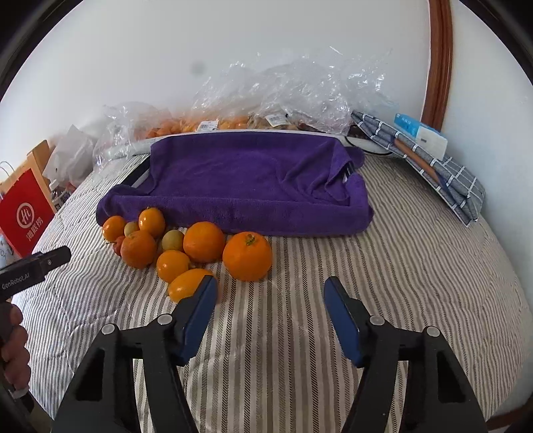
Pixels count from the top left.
After a quarter turn to the left, which edge would the blue box seen at [419, 134] be closer to, the bottom or top?

top

Were the photo reflected across its vertical midline, where would the blue box seen at [419, 134] end up, right or left?

left

Mirror this picture across its vertical midline: is the checked cloth seen at [443, 180] now right or left of centre?

left

